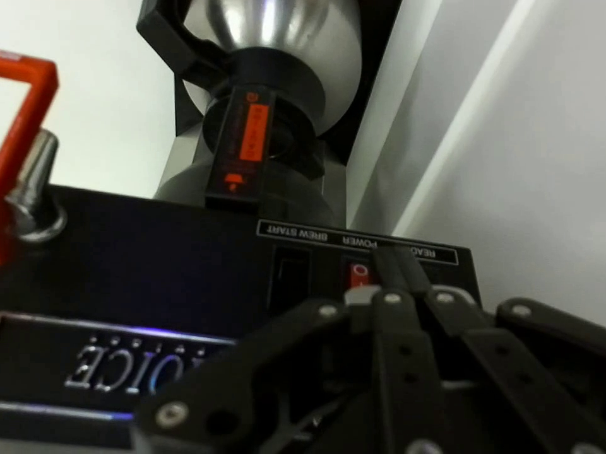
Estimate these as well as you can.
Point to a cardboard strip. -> I can't see the cardboard strip here.
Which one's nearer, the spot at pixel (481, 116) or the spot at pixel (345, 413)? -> The closer one is the spot at pixel (345, 413).
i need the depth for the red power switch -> Roughly 7.7in from the viewpoint.
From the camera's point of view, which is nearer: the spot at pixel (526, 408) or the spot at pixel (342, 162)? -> Going with the spot at pixel (526, 408).
